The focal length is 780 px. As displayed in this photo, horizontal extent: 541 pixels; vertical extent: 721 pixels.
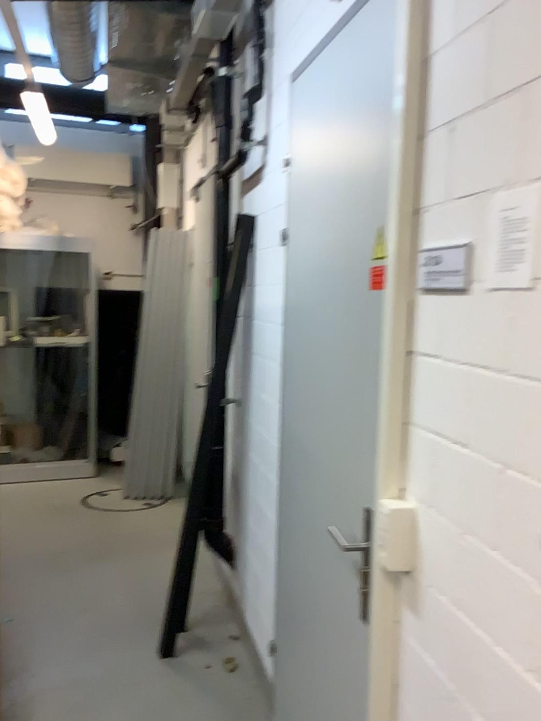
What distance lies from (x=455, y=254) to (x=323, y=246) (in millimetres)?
841

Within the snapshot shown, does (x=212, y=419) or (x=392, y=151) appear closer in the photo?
(x=392, y=151)

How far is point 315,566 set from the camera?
2304 mm

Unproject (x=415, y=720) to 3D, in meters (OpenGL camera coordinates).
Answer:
(0.30, -0.74, -1.59)

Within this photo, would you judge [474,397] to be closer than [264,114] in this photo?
Yes

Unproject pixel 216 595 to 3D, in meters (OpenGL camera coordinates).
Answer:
(-0.27, -1.19, -3.93)

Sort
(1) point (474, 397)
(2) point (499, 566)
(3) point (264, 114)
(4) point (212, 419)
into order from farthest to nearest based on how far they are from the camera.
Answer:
(4) point (212, 419) > (3) point (264, 114) > (1) point (474, 397) > (2) point (499, 566)

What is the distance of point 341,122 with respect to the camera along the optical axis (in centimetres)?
209

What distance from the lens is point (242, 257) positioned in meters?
3.48

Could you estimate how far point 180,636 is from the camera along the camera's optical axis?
3533mm

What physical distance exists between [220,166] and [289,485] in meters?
1.95

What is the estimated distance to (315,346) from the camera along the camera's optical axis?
2.32 metres

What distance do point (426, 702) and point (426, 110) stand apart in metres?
1.19

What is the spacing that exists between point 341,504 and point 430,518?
21.4 inches

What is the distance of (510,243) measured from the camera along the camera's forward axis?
1235 mm

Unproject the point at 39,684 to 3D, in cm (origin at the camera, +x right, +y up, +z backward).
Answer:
(-91, -129, -311)

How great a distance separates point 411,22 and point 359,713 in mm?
1571

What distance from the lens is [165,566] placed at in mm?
4489

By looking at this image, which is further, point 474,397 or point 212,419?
point 212,419

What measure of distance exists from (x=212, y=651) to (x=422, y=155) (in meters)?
2.55

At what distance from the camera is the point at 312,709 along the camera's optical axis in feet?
7.64

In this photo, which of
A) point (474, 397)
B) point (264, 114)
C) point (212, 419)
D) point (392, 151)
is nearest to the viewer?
point (474, 397)

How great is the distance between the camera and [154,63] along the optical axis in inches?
192
